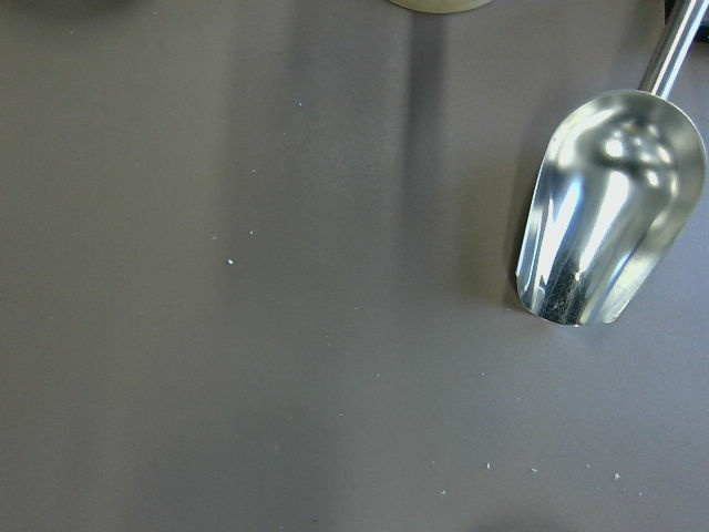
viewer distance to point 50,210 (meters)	0.33
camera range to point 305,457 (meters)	0.31
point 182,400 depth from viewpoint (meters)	0.32
